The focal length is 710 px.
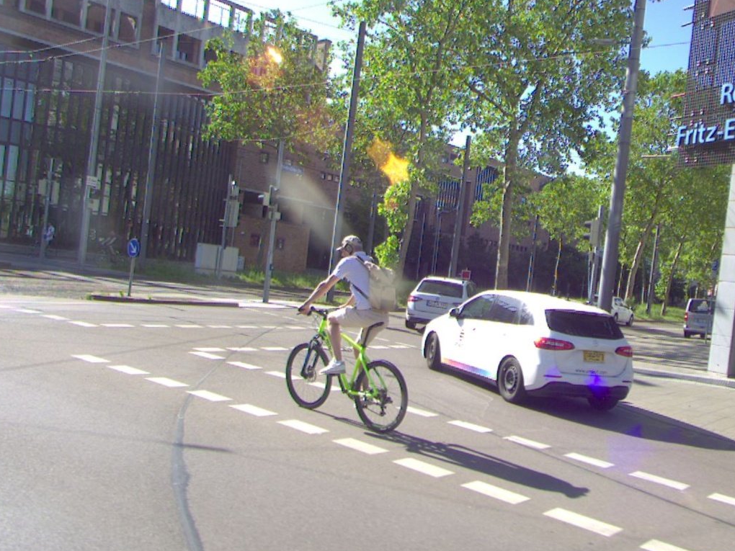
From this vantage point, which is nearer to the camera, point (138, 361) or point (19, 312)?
point (138, 361)

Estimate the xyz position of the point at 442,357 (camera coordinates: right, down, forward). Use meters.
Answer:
(1.27, 1.33, 11.90)

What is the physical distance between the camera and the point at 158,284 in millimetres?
27367

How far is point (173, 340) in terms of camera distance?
39.4 feet

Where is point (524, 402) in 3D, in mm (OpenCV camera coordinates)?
(2143, 1662, 9413)

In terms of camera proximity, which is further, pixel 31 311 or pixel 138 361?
pixel 31 311

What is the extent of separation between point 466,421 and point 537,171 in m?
23.1

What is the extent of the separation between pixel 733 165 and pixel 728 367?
14.3ft

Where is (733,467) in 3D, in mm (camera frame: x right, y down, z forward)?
(4037, 2042, 7345)

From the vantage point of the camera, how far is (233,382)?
29.0 feet

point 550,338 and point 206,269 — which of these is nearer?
point 550,338

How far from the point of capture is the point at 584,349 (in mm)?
9167

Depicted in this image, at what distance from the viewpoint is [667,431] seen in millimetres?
9315

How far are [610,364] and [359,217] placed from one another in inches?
2687

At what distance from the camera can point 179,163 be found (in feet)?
177

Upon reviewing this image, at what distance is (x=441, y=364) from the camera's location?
11.9 m

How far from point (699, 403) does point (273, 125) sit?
105ft

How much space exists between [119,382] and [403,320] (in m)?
3.27

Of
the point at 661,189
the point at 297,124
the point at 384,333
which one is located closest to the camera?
the point at 384,333

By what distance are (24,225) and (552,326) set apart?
44.7 metres

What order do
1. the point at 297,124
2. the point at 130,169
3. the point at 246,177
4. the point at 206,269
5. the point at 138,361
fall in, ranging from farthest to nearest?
the point at 246,177 > the point at 130,169 > the point at 297,124 > the point at 206,269 > the point at 138,361

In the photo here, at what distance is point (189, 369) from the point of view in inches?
372

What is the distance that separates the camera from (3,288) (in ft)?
59.8
